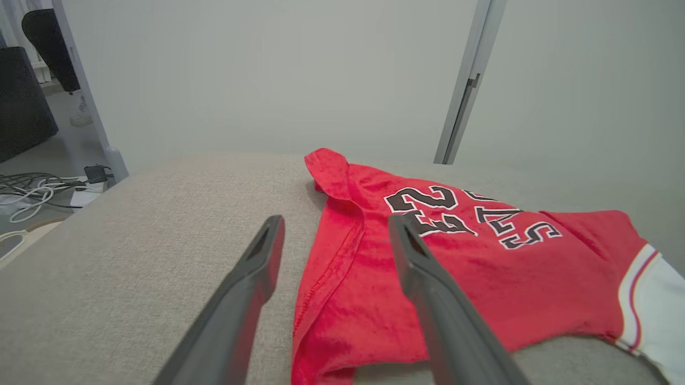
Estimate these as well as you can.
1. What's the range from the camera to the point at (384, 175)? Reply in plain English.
Judging by eye, the point at (384, 175) is 35.0 centimeters from the camera.
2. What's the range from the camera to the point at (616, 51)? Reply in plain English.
Judging by eye, the point at (616, 51) is 61.7 centimeters from the camera.
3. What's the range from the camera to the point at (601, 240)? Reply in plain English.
Judging by eye, the point at (601, 240) is 25.9 centimeters from the camera.
